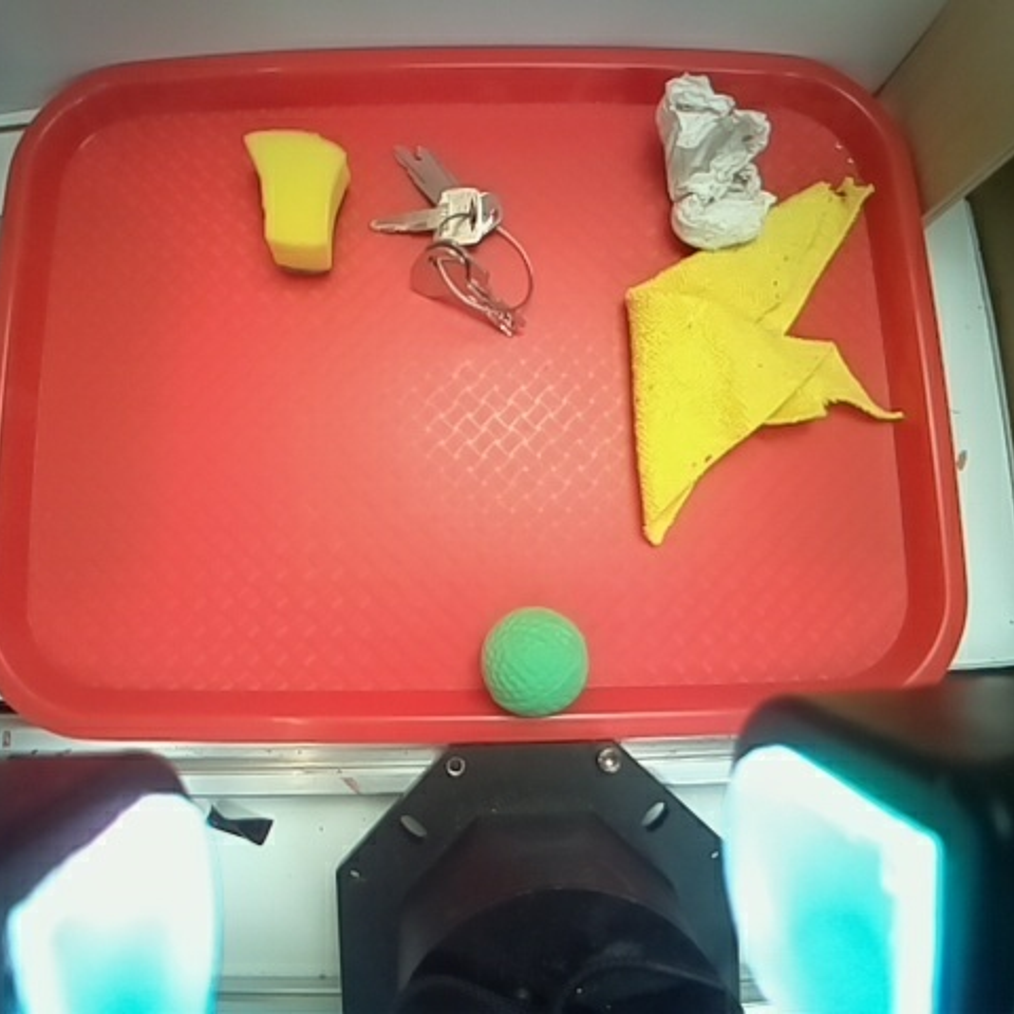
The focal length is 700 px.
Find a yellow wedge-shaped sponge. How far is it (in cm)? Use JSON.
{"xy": [301, 197], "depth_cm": 28.7}
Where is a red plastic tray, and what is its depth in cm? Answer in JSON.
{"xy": [66, 381], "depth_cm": 29.7}
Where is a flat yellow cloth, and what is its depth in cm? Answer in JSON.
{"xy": [734, 368], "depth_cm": 28.6}
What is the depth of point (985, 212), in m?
0.322
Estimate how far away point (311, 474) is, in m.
0.296
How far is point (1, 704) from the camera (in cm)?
28.7
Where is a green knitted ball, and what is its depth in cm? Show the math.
Position in the image: (535, 658)
Opposite edges: (535, 609), (535, 717)
Span in pixels = 717 − 609 = 108 px
Real span ≈ 4.0 cm
Distance = focal length × real span / span in pixels = 700 × 4.0 / 108 = 25.9 cm
